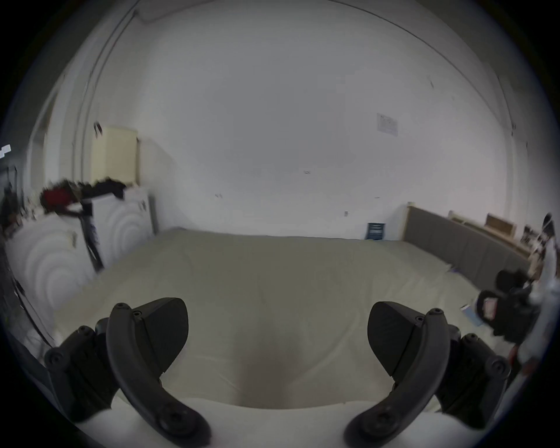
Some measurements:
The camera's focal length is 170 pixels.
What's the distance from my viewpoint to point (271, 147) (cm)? 107.5 cm.
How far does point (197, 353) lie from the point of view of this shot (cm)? Close to 30.3 cm.
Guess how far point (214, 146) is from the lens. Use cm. 105.9 cm.
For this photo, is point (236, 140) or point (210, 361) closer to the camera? point (210, 361)
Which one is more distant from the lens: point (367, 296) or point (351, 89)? Point (351, 89).
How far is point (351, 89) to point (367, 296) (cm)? They're about 141.6 cm apart.
